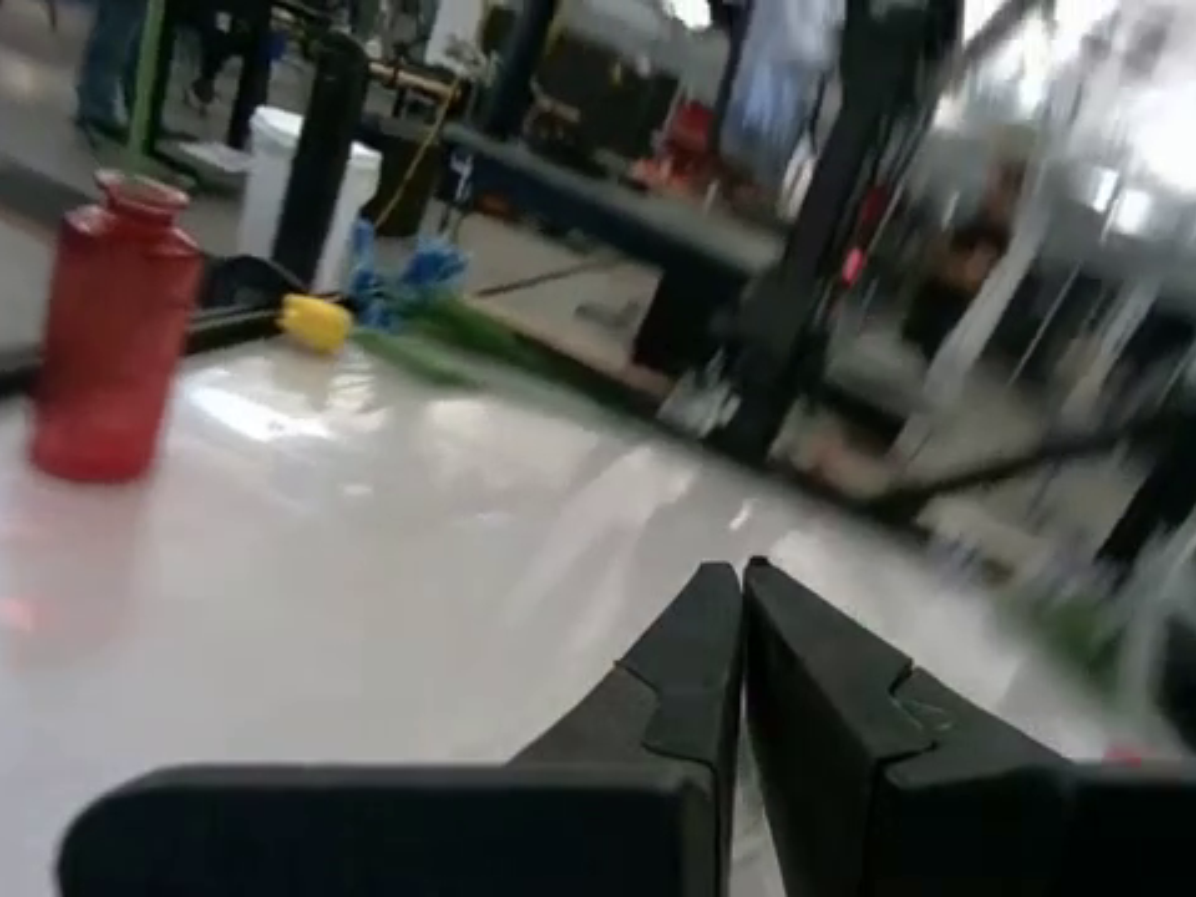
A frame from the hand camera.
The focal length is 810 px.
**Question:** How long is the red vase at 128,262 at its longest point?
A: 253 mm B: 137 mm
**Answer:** B

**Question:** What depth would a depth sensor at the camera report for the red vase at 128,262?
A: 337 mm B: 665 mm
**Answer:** A

